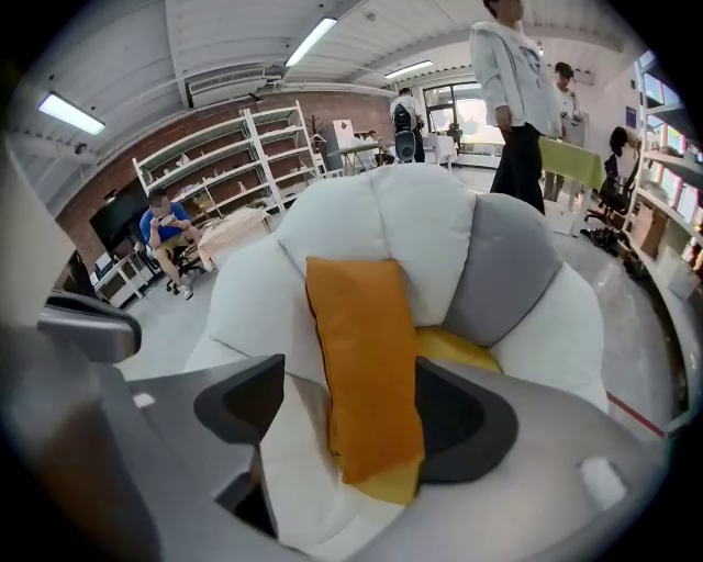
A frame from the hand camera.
Q: Depth check: is the surface at [364, 157] in front of the surface at [449, 189] from the camera's point of view? Return a boolean.
A: False
Q: Tell me how far into the scene the surface at [235, 239] sits, measured from the camera. Measure in inches. Tell me briefly.
A: I'd say 39.4 inches.
Q: What is the distance between the camera and the surface at [448, 141], in inches? Tell me briefly.
A: 81.5 inches from the camera.
